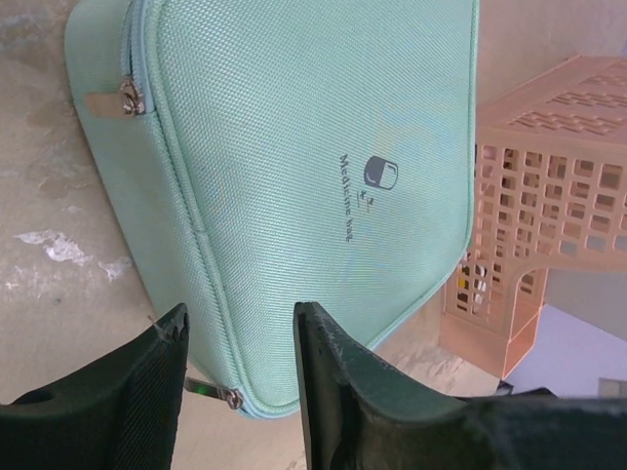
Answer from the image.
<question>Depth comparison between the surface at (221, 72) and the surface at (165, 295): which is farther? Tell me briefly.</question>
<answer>I think the surface at (165, 295).</answer>
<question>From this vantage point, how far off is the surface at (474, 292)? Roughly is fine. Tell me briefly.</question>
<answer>Roughly 544 mm.</answer>
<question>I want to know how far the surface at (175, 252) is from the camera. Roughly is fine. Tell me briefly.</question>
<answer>Roughly 202 mm.</answer>
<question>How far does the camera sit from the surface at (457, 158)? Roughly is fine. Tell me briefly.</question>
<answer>I'd estimate 313 mm.</answer>
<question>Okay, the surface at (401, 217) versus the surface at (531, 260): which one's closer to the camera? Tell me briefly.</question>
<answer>The surface at (401, 217) is closer.</answer>
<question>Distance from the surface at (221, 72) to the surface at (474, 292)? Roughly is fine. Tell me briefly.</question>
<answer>It's about 455 mm.</answer>
